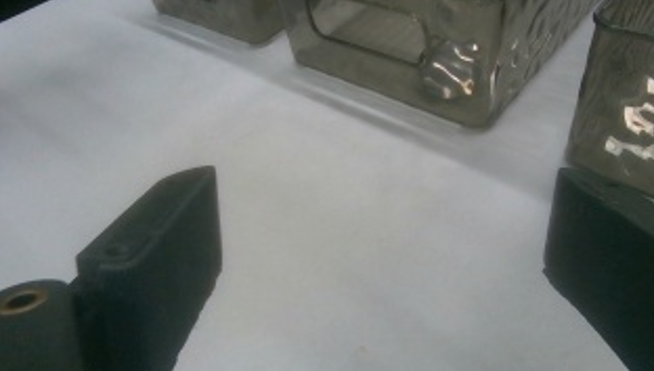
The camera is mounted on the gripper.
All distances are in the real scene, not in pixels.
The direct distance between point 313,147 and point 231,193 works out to 0.052 meters.
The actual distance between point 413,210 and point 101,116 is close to 0.231 meters.
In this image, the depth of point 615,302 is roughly 0.077 meters.
